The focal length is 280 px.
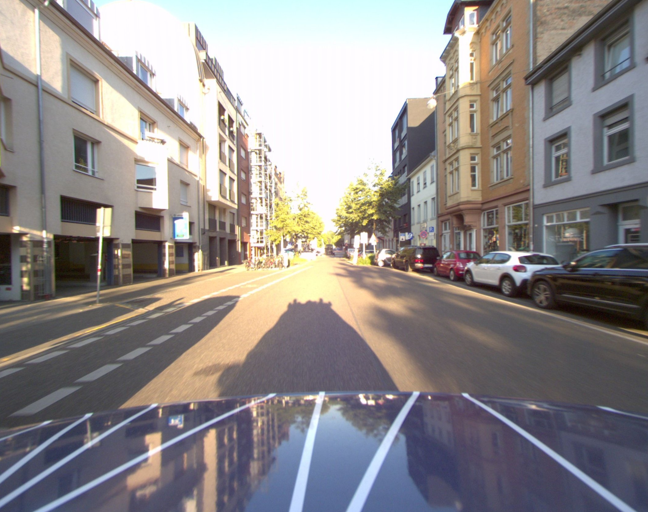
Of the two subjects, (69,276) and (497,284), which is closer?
(497,284)

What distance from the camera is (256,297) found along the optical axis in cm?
1020

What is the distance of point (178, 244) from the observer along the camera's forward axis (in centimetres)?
2133

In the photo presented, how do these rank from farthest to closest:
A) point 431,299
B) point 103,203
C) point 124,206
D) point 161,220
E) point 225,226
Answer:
point 225,226
point 161,220
point 124,206
point 103,203
point 431,299

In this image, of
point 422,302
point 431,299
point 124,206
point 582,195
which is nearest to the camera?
point 422,302

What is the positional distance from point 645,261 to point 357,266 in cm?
2007

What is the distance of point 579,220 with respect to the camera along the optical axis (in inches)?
444

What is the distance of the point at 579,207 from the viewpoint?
11.1 meters

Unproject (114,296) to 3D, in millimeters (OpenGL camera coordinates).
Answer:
(-8371, -1614, -11128)

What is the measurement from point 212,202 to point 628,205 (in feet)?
80.9

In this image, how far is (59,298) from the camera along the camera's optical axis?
34.7ft

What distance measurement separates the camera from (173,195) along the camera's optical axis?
17.9 metres

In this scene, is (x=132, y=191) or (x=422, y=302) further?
(x=132, y=191)

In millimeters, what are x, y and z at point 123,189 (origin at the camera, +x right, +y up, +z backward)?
(-9796, 3249, -13532)

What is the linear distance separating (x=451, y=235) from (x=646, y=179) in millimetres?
14150

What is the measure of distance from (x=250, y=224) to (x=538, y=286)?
32.2m

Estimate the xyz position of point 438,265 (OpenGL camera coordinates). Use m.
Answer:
(6.19, -0.54, -15.12)

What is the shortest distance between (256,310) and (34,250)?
26.7ft

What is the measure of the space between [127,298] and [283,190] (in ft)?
172

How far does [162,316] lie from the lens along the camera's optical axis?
7948 millimetres

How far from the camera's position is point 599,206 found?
10.3m

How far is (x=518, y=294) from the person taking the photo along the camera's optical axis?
8.59 meters

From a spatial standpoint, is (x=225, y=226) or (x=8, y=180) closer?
(x=8, y=180)
